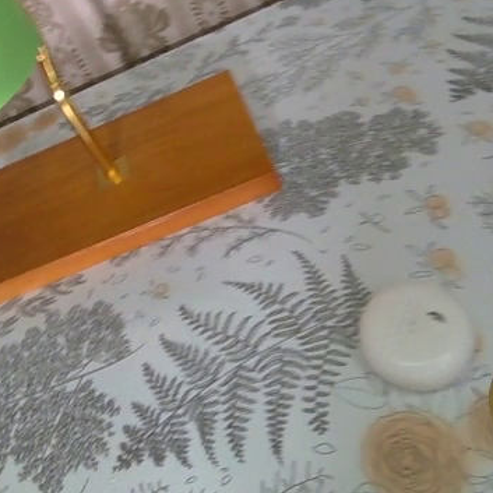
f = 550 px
**I'm wondering whether the round white pebble @ column 416, row 331 is less wide than 2.4 cm.**
no

**Estimate the distance between the camera and the round white pebble @ column 416, row 331.**
Around 24.3 cm.

